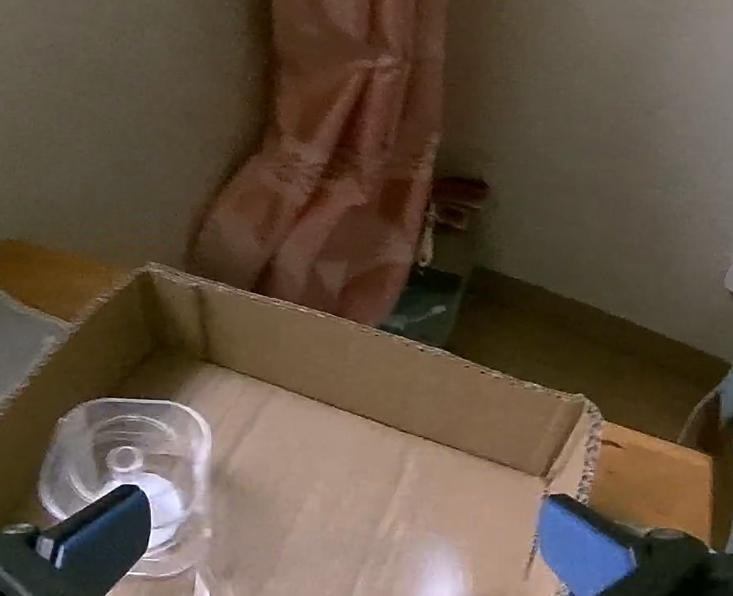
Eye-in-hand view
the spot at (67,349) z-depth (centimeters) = 27.4
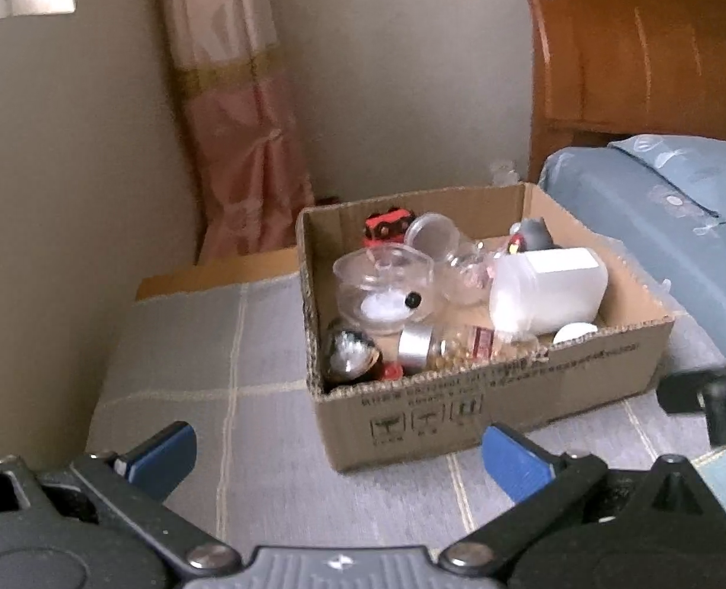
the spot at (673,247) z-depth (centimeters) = 68.2
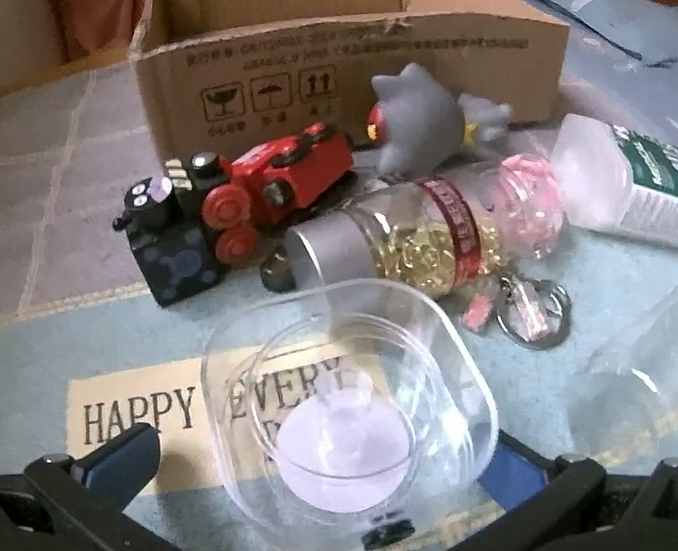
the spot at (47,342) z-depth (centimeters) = 17.7
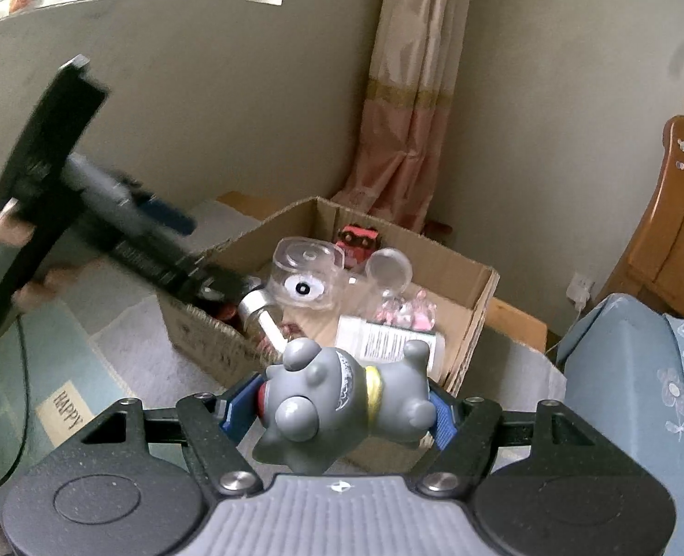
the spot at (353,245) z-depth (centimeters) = 40.8
